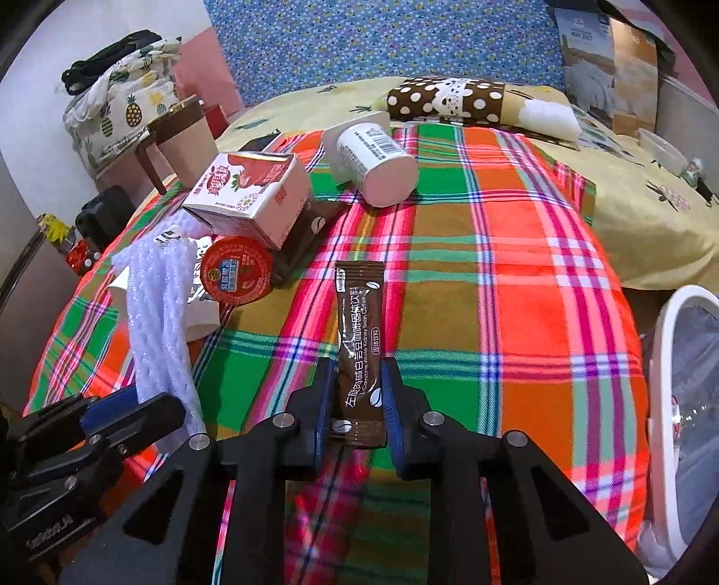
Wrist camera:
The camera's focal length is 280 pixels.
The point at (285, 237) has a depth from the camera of 164 mm.
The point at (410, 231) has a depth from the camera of 183 mm.
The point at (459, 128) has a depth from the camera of 269 mm.
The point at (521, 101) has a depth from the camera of 410 mm.
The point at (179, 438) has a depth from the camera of 103 mm.
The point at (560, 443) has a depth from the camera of 85 mm.
